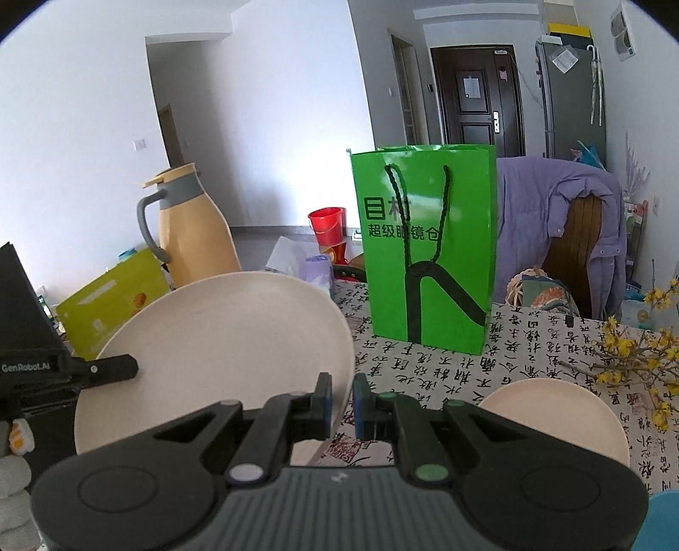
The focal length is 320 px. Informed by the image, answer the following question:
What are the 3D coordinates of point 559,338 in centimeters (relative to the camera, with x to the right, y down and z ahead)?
(34.7, 5.2, 41.0)

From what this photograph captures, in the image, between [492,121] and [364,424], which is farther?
[492,121]

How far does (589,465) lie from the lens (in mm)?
46

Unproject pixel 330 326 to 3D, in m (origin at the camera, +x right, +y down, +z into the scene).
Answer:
(-0.006, 0.012, 0.180)

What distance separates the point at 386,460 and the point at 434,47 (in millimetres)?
5143

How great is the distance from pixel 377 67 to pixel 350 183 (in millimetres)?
1226

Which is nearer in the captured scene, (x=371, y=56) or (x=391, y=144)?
(x=371, y=56)

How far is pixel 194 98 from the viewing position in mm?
3051

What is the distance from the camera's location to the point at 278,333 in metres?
0.204

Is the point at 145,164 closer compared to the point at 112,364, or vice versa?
the point at 112,364

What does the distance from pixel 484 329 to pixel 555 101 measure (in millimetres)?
2795

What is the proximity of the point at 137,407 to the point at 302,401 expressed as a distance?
0.152 m

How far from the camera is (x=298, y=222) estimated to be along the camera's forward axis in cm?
342.4

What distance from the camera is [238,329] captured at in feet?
0.701

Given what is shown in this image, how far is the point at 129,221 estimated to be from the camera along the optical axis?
2.136 m

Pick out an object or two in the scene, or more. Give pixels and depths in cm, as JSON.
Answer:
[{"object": "purple-jacketed chair", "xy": [569, 237], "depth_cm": 79.0}, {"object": "green paper bag", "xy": [429, 254], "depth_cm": 38.7}]

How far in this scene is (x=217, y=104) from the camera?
297.6 cm

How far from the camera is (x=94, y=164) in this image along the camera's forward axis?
1715mm
